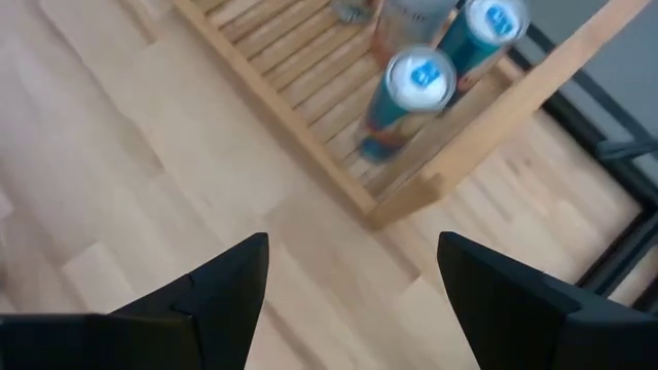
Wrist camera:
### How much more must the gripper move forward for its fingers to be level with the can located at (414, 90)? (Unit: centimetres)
Looks like 15.0 centimetres.

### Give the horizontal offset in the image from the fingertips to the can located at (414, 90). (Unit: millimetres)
Probably 52 millimetres to the right.

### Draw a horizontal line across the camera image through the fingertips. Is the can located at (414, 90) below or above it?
In the camera image, the can located at (414, 90) is above the fingertips.

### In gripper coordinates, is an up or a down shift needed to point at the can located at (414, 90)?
Move the gripper up.

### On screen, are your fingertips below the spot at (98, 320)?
No.

